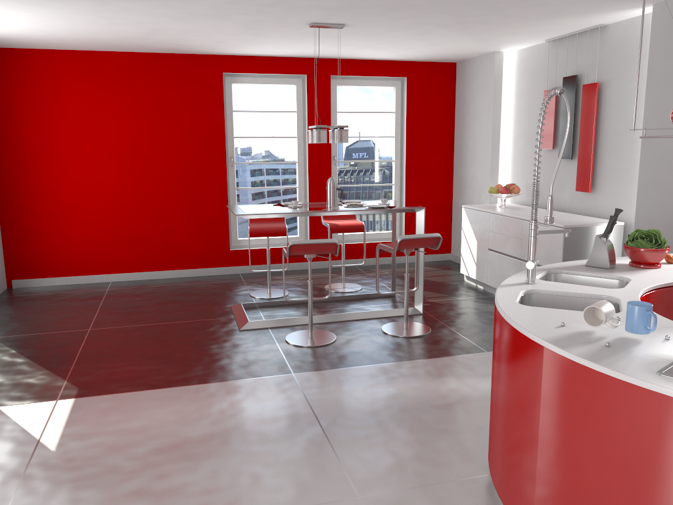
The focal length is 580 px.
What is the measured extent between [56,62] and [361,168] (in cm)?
370

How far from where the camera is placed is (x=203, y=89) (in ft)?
22.2

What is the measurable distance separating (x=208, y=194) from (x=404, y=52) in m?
2.84

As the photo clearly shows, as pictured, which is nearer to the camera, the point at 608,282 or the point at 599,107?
the point at 608,282

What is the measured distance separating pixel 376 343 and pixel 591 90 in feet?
10.2

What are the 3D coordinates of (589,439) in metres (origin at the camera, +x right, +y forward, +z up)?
(0.80, 1.85, -0.59)

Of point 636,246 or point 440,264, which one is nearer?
point 636,246

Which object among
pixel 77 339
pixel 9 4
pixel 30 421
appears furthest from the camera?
pixel 77 339

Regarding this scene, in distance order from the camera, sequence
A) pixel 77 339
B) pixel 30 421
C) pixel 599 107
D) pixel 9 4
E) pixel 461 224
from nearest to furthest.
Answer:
pixel 30 421 < pixel 9 4 < pixel 77 339 < pixel 599 107 < pixel 461 224

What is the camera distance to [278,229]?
5.95 metres

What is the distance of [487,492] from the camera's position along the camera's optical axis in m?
2.64

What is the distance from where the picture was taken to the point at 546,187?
621 cm

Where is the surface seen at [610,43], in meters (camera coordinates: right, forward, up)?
(2.44, 5.19, 1.86)

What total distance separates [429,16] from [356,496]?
3.84 meters

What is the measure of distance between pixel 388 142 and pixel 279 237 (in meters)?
1.89

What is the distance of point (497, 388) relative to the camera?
2.47m

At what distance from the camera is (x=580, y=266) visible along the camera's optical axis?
324 centimetres

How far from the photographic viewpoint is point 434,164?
25.3 ft

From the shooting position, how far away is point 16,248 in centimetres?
653

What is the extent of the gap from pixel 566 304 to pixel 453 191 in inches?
207

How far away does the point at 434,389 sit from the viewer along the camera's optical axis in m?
3.76

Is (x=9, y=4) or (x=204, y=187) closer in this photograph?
(x=9, y=4)

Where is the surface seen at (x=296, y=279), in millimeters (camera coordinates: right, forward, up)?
(-477, 6882, -322)
